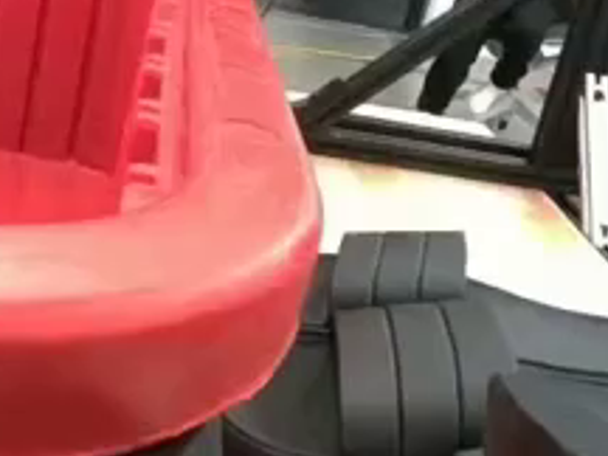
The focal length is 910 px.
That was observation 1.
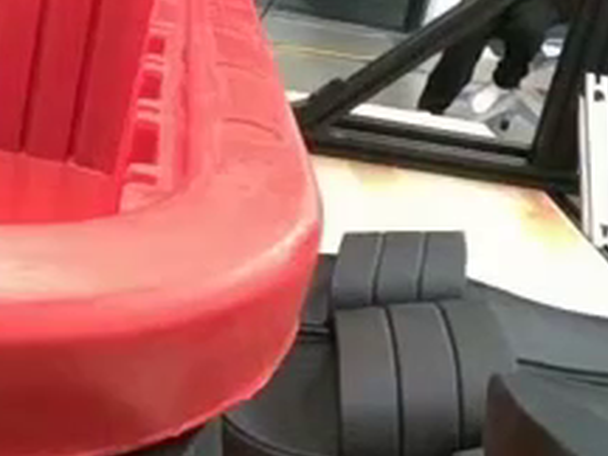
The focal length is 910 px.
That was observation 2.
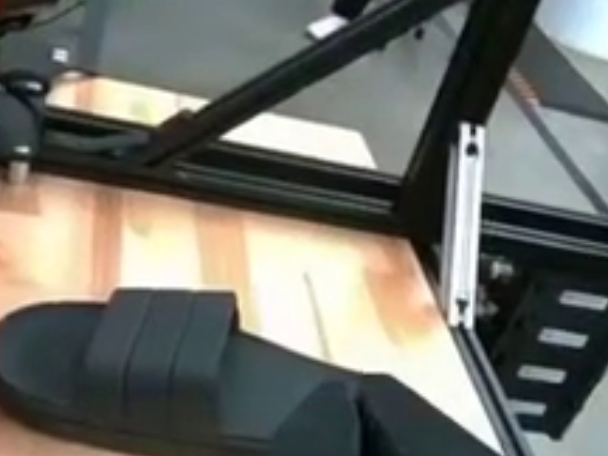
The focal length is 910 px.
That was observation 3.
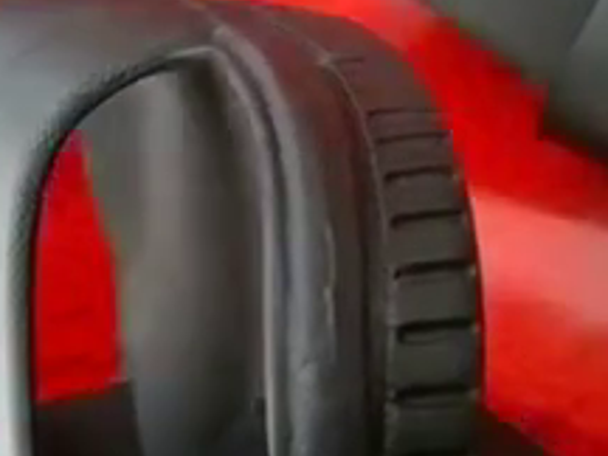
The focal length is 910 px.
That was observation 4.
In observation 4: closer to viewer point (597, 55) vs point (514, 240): point (597, 55)
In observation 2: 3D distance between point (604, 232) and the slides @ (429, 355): 398 mm
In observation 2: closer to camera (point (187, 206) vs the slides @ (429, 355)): point (187, 206)
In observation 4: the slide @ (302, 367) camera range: 79 mm
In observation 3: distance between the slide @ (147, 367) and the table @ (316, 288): 226 mm
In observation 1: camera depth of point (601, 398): 441 mm
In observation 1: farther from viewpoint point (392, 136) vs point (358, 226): point (392, 136)
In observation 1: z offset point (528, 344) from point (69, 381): 403 mm
